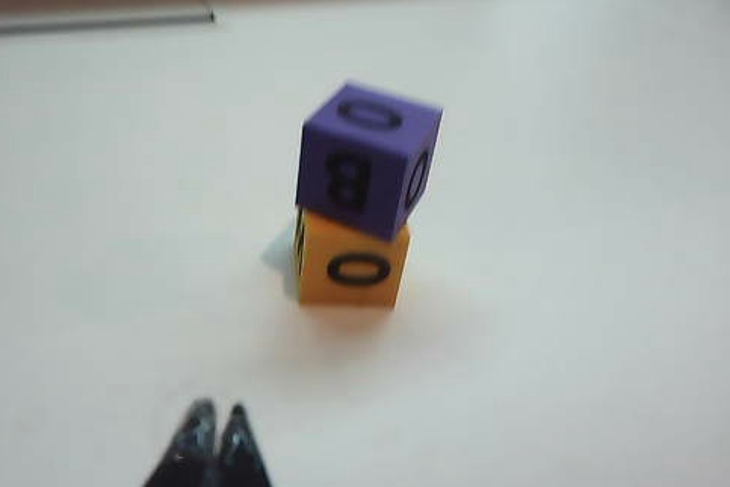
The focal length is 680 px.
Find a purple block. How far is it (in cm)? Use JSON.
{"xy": [371, 139], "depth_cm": 30.3}
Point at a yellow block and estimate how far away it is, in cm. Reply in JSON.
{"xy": [346, 266], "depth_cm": 33.6}
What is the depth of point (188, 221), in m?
0.40
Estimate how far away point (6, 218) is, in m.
0.39
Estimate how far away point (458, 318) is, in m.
0.35
